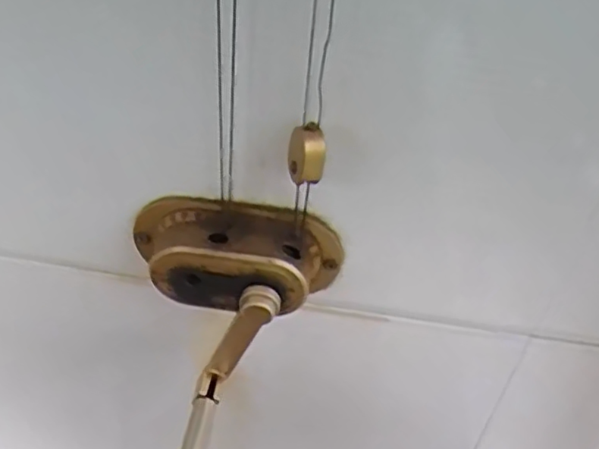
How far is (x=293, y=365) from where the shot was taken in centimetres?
46.3

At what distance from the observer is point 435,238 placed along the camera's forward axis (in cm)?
40.5

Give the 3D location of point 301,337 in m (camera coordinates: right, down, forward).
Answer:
(0.001, 0.084, 0.446)

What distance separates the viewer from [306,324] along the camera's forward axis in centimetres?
44.0

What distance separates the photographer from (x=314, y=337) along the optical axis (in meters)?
0.45

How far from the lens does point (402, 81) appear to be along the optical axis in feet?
1.14

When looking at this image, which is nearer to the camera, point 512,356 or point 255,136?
point 255,136

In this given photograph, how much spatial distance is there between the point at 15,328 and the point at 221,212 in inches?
9.35

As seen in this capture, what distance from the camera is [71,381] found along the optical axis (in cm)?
52.8

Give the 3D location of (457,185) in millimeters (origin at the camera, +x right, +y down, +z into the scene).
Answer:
(102, -25, 390)

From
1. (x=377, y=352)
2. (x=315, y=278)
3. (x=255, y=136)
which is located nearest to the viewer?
(x=255, y=136)

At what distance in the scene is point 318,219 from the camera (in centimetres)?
37.7

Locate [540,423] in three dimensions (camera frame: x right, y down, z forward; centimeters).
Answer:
(19.2, 15.9, 48.3)

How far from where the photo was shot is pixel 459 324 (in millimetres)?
427

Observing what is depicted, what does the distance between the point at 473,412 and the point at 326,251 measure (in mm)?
199

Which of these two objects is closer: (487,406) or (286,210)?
(286,210)

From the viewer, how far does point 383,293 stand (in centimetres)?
42.3

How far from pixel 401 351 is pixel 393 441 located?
0.12 m

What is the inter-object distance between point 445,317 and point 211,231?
0.18m

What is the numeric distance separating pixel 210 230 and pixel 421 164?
139 mm

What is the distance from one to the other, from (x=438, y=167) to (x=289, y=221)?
0.10 metres

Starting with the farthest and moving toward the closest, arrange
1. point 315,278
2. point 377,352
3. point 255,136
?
point 377,352 > point 315,278 > point 255,136

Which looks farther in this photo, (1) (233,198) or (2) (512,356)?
(2) (512,356)
